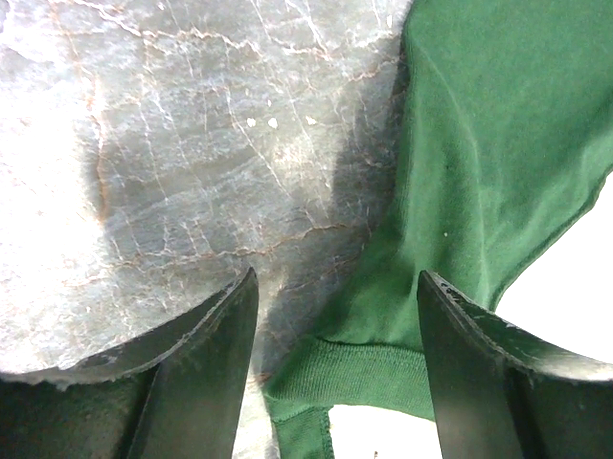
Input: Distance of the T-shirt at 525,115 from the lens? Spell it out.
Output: Seventeen centimetres.
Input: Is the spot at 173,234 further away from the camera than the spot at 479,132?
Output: No.
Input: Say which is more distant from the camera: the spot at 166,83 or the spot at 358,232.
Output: The spot at 358,232.
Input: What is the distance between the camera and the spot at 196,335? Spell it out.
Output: Nine centimetres.
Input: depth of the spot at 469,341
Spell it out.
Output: Nine centimetres.
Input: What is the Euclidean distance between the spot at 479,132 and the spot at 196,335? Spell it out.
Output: Thirteen centimetres.
